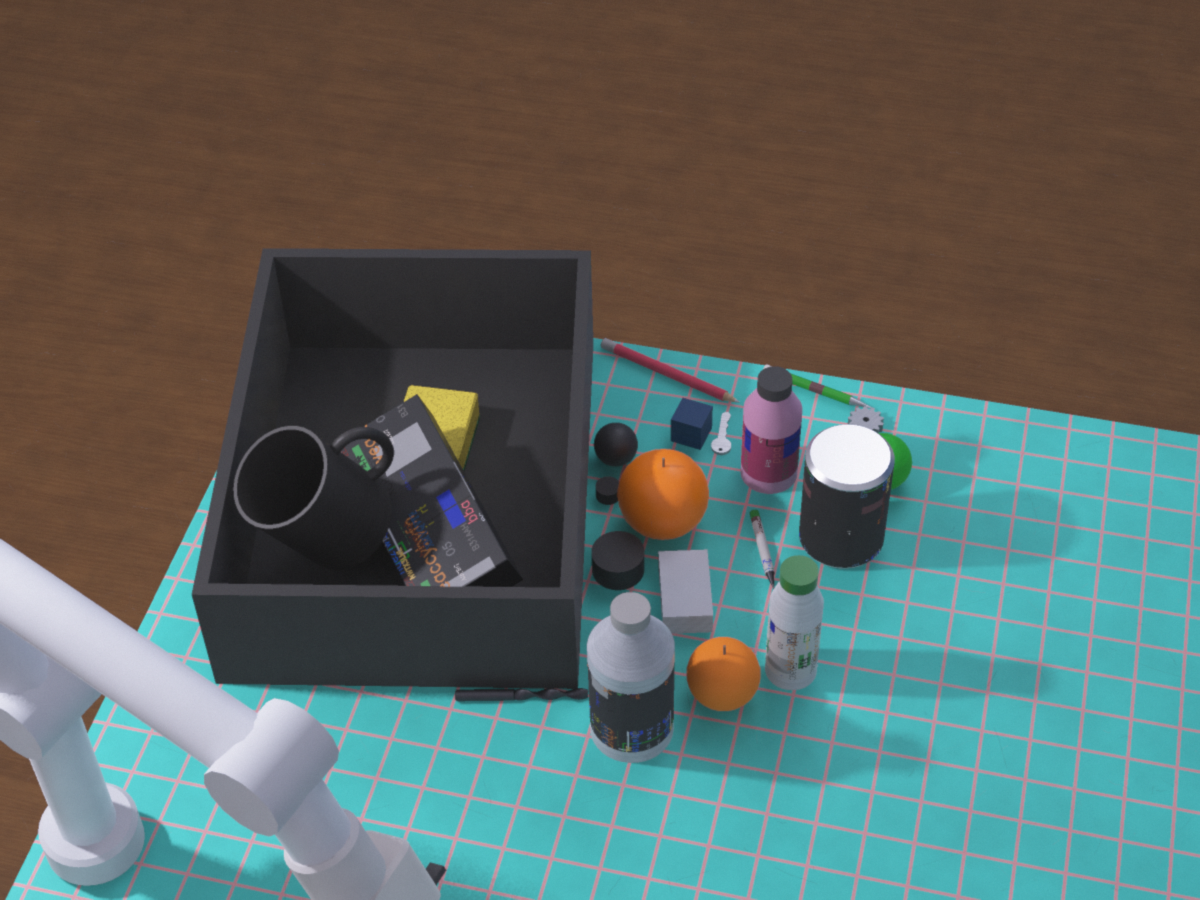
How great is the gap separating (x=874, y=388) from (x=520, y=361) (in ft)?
1.091

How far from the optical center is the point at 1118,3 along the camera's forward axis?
3374mm

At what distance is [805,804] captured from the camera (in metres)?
1.598

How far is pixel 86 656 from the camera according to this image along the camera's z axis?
4.207 feet

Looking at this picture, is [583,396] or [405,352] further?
[405,352]

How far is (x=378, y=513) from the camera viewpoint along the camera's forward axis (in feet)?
5.562

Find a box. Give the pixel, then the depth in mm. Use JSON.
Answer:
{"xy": [433, 506], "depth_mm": 1708}

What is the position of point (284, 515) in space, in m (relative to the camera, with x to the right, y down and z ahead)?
(-0.266, 0.055, 1.721)

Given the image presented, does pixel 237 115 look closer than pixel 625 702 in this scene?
No

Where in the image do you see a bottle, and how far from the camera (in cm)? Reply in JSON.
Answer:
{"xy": [771, 433], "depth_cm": 175.4}

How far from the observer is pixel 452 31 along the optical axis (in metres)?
3.357

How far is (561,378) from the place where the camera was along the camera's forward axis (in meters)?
1.909

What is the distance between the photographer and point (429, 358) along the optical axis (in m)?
1.930

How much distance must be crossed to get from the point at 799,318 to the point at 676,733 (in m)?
1.333

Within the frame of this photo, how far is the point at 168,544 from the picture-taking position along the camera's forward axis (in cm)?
263.6

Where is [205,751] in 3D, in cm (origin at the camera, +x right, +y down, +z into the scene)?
(-24.3, 18.6, 125.9)

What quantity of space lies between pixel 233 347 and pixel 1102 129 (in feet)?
4.499

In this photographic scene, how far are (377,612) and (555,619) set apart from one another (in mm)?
140

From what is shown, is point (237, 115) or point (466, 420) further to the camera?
point (237, 115)
